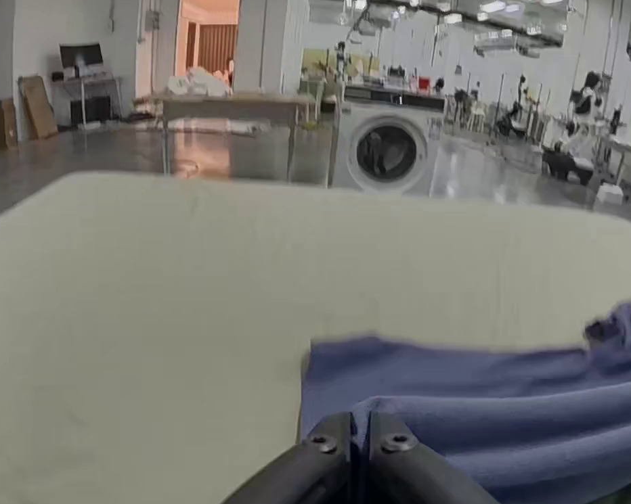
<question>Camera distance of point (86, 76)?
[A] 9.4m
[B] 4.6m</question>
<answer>[B] 4.6m</answer>
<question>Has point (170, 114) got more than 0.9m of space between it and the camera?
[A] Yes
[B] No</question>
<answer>[A] Yes</answer>
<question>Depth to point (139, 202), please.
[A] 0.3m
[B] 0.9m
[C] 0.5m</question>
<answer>[B] 0.9m</answer>
